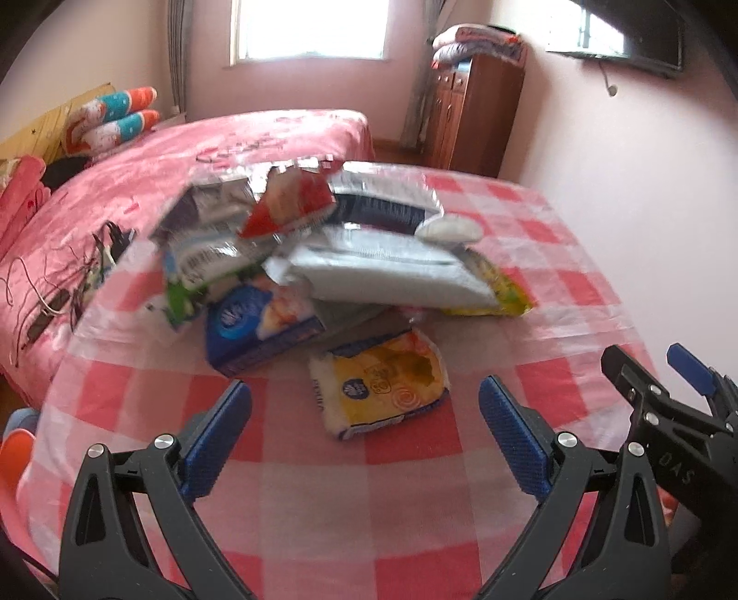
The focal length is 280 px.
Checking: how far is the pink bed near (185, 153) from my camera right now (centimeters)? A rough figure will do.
79cm
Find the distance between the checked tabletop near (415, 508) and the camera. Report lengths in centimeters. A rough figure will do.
12cm
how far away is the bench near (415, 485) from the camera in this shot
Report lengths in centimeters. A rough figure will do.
13cm
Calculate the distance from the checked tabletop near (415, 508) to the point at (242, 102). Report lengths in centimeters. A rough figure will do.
295cm
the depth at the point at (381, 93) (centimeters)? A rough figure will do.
197cm
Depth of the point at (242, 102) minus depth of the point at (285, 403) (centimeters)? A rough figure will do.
182cm
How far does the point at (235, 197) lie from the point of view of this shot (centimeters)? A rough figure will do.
19cm
